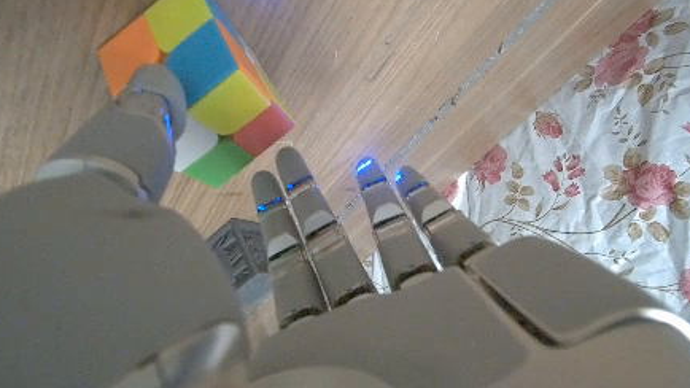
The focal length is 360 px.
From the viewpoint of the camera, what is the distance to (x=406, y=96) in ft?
0.997

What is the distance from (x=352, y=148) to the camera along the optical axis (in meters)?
0.325

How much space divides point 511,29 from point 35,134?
13.18 inches

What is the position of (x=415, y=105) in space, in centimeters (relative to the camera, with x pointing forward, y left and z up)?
(32.6, -6.4, 7.3)

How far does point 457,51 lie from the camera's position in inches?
11.47

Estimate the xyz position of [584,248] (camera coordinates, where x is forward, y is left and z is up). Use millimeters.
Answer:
(490, -334, -71)

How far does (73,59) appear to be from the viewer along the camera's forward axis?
145 mm

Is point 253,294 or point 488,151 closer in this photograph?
point 253,294

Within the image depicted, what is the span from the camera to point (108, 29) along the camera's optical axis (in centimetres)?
14.3

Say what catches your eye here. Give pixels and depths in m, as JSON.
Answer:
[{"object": "cube", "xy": [202, 73], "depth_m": 0.122}]

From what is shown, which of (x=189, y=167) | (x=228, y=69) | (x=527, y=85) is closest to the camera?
(x=228, y=69)

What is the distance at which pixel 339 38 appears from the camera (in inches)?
8.40

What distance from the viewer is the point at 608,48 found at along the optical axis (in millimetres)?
484

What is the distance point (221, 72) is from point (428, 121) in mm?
280

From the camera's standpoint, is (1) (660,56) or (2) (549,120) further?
(2) (549,120)

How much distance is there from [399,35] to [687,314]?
19.03 inches

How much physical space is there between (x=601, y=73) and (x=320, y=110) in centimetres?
44.1

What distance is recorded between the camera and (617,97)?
469 millimetres
